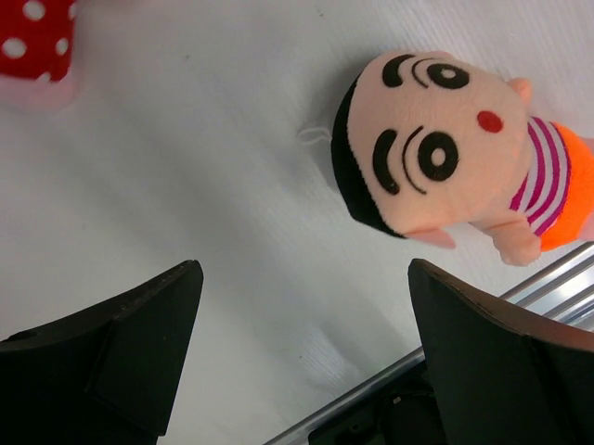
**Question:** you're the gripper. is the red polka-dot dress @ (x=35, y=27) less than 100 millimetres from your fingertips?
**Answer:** no

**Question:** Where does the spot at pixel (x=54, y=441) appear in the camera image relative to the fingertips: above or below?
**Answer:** below

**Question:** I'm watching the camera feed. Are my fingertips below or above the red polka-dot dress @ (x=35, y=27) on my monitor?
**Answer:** below

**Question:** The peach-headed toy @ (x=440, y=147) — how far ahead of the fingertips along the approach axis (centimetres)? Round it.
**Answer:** 6

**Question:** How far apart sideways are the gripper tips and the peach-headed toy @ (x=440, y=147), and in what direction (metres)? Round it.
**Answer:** right 0.06

